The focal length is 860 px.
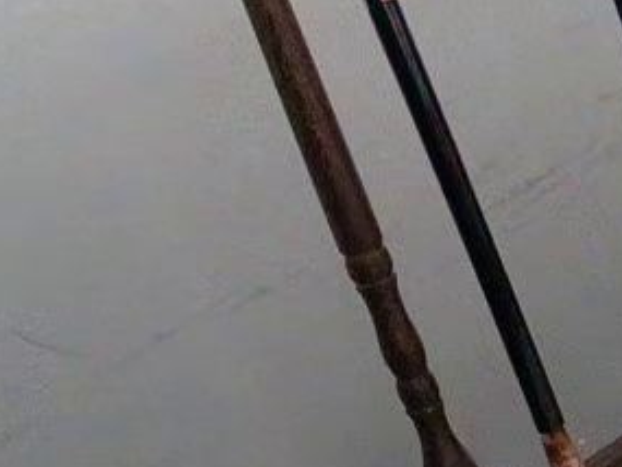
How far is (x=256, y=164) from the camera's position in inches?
15.20

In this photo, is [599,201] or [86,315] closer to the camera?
[86,315]

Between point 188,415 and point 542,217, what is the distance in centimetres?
20.1

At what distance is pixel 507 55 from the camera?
0.422 metres

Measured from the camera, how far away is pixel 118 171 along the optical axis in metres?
0.367

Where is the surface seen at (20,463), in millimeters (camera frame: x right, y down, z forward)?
(-123, 98, 364)

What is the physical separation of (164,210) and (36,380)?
0.090 metres

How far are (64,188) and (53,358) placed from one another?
0.072m

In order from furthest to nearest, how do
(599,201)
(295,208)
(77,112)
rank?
1. (599,201)
2. (295,208)
3. (77,112)

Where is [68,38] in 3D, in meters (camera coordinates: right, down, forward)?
(-0.099, -0.079, 0.356)

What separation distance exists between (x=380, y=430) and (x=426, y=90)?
22.5 centimetres

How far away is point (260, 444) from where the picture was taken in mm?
395

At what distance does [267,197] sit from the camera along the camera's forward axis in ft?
1.276

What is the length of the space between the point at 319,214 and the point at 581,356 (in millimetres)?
164

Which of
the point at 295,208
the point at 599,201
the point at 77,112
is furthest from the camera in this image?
the point at 599,201

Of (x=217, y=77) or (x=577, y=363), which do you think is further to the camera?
(x=577, y=363)

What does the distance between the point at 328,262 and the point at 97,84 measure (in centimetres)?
12.9

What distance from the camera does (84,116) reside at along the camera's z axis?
361 mm

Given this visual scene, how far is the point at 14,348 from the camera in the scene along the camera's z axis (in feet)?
1.178

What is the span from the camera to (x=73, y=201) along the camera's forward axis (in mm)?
362

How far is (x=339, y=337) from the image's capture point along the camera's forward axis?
0.405 m

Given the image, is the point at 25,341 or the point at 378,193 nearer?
the point at 25,341

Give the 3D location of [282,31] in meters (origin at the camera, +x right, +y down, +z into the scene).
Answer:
(-0.007, -0.051, 0.219)
